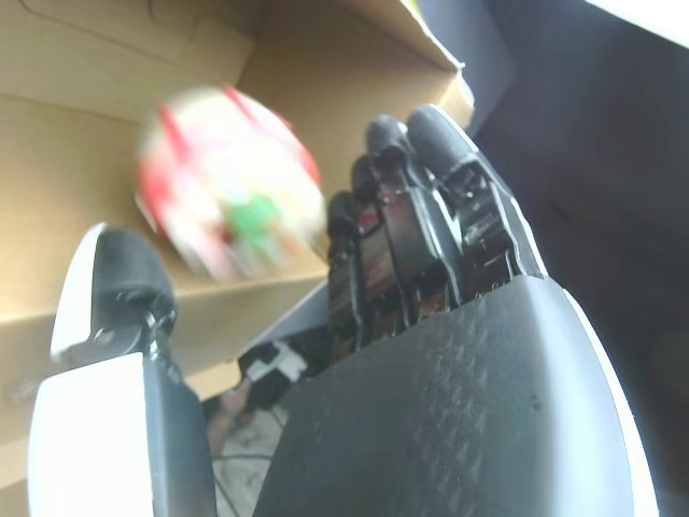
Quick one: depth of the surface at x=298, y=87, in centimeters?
24.5 centimeters

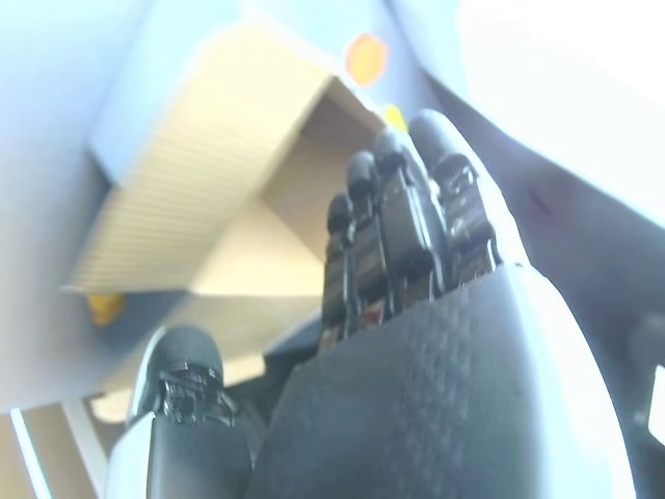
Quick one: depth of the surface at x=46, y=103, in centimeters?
22.0 centimeters

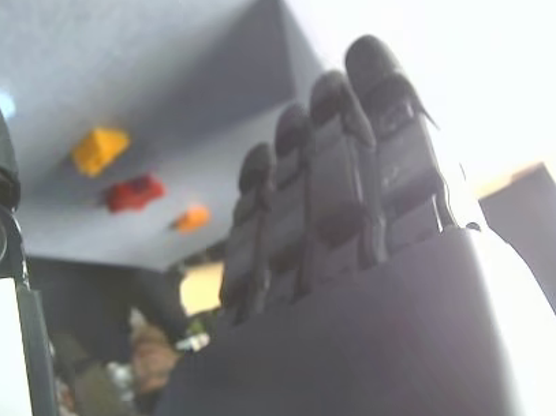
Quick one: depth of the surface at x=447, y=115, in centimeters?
25.4 centimeters

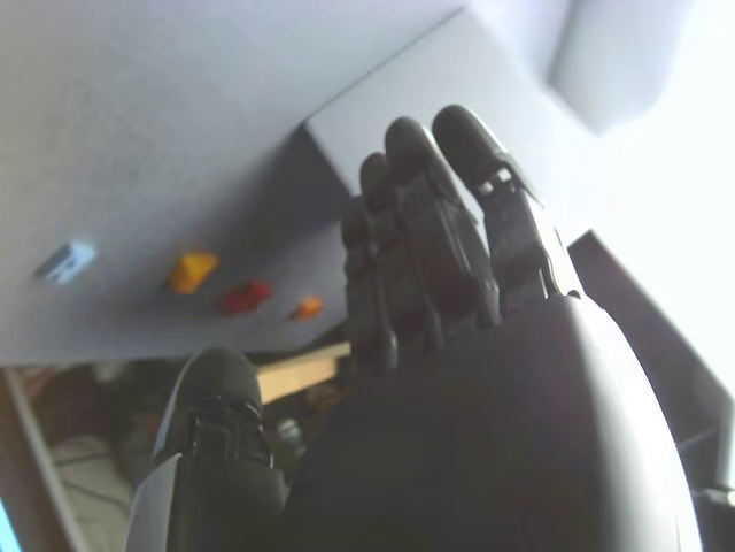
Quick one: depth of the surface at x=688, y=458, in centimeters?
49.7 centimeters

